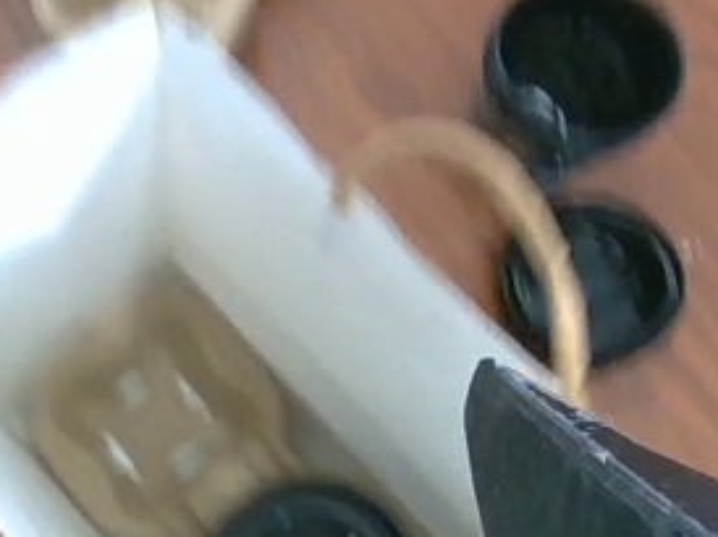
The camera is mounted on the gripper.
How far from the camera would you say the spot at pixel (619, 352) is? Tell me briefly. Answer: The spot at pixel (619, 352) sits 0.525 m from the camera.
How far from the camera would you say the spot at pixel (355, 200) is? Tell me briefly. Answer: The spot at pixel (355, 200) sits 0.281 m from the camera.
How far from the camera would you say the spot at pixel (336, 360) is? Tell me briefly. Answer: The spot at pixel (336, 360) sits 0.395 m from the camera.
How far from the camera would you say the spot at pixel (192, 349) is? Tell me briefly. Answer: The spot at pixel (192, 349) sits 0.519 m from the camera.
